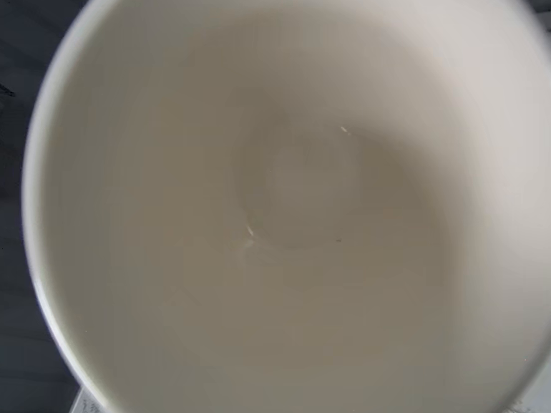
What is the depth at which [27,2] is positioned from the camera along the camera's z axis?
23.80 inches

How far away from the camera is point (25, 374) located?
0.677 meters

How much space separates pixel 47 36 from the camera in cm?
62.9

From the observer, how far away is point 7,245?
2.082 feet

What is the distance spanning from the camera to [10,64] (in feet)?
1.979
